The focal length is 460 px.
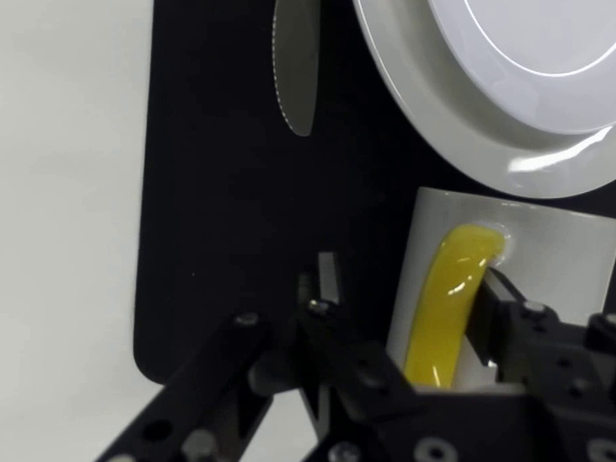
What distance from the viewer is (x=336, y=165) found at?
0.700 ft

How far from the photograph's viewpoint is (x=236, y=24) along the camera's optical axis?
186 millimetres

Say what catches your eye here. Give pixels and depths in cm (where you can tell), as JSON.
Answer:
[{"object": "white mug", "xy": [555, 267]}, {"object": "yellow handle", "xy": [445, 302]}, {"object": "stacked white plates", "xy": [468, 113], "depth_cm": 20.6}, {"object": "knife", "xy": [296, 66], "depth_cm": 19.8}, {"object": "black placemat", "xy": [234, 187], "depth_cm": 19.8}]

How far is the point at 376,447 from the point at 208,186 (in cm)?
14.2

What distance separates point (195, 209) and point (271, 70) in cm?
6.7

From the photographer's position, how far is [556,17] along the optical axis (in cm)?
22.6

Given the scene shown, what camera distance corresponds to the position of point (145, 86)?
0.587ft

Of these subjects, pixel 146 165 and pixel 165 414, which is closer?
pixel 165 414

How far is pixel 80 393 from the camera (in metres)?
0.192

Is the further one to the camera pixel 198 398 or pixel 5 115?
pixel 5 115

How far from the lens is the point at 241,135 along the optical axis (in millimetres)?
195

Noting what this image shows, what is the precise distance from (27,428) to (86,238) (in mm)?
81

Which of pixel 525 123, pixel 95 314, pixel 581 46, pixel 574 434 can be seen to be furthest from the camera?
pixel 581 46

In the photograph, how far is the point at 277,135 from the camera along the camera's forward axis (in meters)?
0.201

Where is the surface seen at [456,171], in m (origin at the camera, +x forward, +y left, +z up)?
(0.239, -0.077, 0.031)

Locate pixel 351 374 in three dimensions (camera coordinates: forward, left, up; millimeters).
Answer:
(91, -9, -28)

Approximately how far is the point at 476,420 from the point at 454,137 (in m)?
0.148

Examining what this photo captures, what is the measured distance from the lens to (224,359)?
4.09 inches
